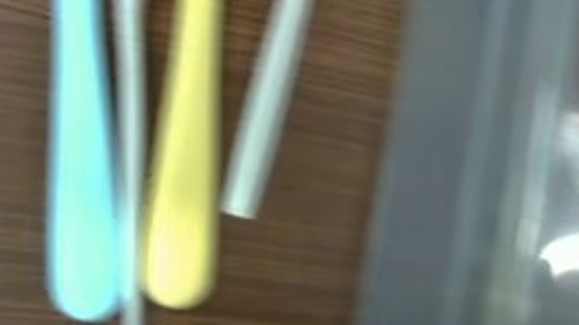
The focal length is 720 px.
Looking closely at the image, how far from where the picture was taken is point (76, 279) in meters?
0.214

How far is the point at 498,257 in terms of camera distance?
0.267 meters

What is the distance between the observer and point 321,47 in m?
0.252

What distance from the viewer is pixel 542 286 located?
27.2 centimetres

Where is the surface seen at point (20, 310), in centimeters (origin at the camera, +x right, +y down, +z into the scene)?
(-8.2, 4.5, 21.3)

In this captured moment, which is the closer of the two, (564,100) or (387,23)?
(387,23)

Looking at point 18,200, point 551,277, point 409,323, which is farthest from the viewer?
point 551,277

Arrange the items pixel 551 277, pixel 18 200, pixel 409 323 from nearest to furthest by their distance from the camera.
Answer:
pixel 18 200
pixel 409 323
pixel 551 277

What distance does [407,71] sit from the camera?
0.262m

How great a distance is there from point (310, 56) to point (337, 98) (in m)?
0.017

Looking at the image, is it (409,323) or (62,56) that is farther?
(409,323)

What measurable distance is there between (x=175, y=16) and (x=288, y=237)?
82 millimetres

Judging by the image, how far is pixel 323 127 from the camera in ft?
0.820

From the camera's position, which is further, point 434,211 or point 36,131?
point 434,211

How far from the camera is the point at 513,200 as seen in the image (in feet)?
0.889

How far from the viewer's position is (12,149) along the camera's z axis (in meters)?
0.216

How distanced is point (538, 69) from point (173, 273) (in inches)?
6.27

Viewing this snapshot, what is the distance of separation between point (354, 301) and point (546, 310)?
0.078 metres

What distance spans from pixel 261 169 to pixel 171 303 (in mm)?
54

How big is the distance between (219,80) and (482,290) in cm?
12.2

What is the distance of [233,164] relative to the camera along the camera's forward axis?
238mm

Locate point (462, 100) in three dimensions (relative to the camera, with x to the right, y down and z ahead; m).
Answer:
(0.063, -0.022, 0.268)

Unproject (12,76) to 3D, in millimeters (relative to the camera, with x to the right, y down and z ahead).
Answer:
(-85, -26, 218)
